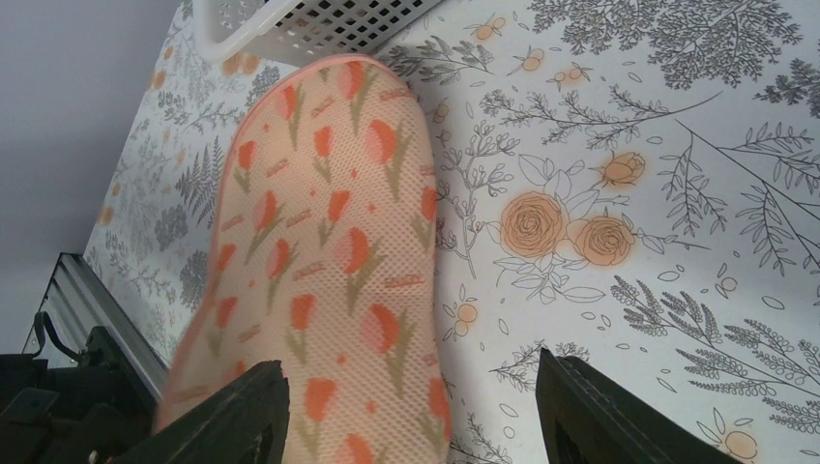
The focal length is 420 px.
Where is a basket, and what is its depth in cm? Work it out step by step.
Location: (291, 31)
Edges: (194, 33), (395, 33)
Size in pixels = 395 - 194 = 201 px
True size ~ 14.3 cm
Distance = focal length * true size / size in pixels = 420 * 14.3 / 201 = 29.9 cm
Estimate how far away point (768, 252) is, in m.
0.180
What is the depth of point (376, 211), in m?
0.257
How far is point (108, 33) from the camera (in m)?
0.575
